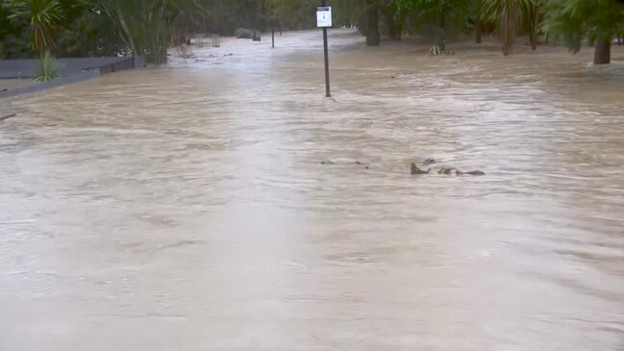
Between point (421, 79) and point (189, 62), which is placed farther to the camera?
point (189, 62)

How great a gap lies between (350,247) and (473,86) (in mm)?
14183

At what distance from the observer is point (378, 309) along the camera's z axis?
529cm

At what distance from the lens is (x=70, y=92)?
22.0m

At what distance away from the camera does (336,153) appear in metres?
11.1

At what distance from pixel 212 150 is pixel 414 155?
2820mm

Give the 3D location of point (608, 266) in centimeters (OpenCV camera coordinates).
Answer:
(211, 65, 603)

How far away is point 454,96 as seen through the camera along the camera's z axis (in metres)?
17.7

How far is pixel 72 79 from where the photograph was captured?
25266 millimetres

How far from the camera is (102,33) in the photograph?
35.2 m

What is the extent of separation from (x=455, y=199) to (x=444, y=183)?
0.77 m

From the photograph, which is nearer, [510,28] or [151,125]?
[151,125]

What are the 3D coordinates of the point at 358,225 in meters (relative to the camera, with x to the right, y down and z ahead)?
(0.40, 0.43, 7.37)

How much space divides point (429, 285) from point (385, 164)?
454 centimetres

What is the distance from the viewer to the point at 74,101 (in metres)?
19.6

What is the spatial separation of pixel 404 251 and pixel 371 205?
159cm

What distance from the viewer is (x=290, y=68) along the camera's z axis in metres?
29.6

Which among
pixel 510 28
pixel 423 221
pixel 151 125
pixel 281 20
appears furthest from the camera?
pixel 281 20

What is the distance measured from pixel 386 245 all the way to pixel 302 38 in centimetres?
5964

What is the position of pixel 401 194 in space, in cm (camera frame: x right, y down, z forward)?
(90, 19, 854)

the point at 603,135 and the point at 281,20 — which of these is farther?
the point at 281,20

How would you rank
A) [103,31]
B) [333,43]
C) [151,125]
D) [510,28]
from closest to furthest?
[151,125] < [510,28] < [103,31] < [333,43]

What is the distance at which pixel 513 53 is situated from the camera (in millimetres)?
33062
